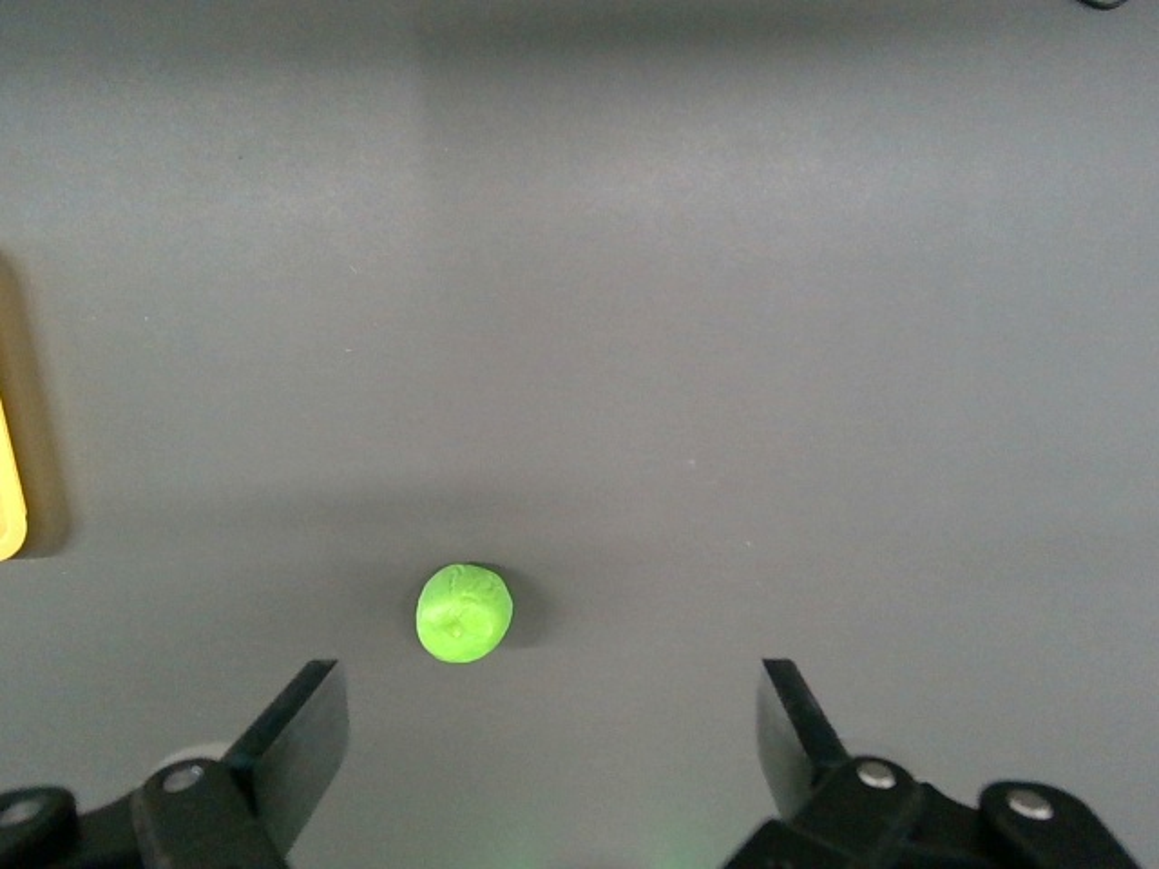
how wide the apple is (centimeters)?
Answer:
I'd say 7.7 cm.
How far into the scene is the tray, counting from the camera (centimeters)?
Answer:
Its depth is about 56.2 cm.
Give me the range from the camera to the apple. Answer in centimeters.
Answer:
54.2 cm from the camera.
